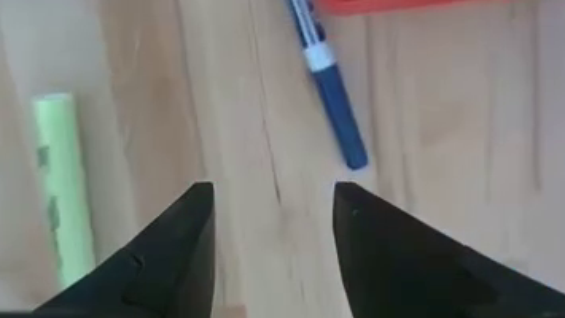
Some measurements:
Question: In Hebrew reading order, which of the yellow-green marker at (62, 205) or the blue-and-white marker at (304, 21) would be read first?
[a] the blue-and-white marker [b] the yellow-green marker
Answer: [a]

Question: Which way, left or right, would the yellow-green marker at (62, 205) travel in the picture if someone kicked it straight at the blue-and-white marker at (304, 21)?
[a] left [b] right
Answer: [b]

